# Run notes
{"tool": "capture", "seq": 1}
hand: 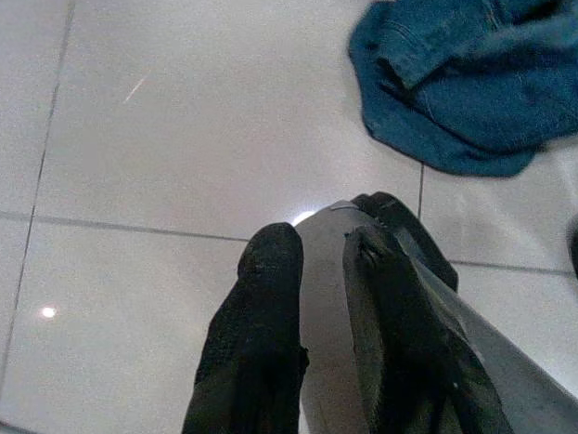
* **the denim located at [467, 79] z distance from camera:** 451 millimetres
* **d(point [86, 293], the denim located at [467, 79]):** 585 millimetres
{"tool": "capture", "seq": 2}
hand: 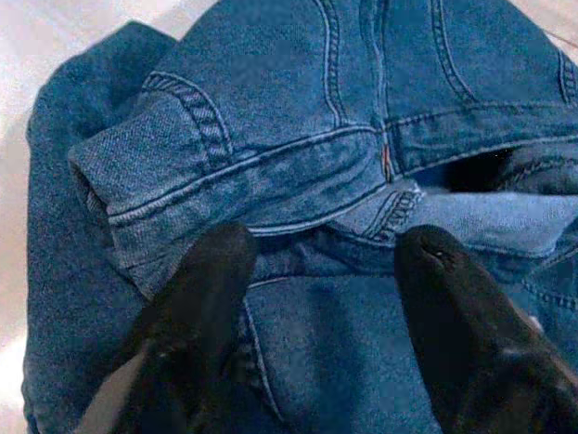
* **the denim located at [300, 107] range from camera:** 141 millimetres
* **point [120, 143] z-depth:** 111 millimetres
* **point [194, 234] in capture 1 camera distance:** 535 millimetres
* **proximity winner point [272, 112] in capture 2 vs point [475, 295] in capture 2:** Point [475, 295] in capture 2
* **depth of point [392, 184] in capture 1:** 493 millimetres
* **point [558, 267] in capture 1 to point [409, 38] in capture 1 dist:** 328 millimetres
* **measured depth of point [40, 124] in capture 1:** 604 millimetres
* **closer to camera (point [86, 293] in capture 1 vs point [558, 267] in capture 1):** Point [558, 267] in capture 1
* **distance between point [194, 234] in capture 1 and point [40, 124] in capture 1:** 320 millimetres
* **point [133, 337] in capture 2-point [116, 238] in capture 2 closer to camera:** Point [133, 337] in capture 2
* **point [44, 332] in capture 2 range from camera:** 112 millimetres
